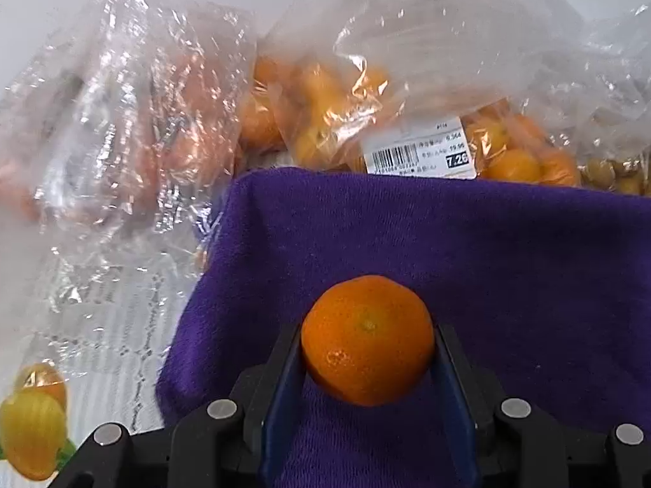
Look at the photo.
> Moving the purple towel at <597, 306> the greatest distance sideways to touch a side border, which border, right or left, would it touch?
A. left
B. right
A.
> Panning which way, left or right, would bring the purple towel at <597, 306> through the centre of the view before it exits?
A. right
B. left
A.
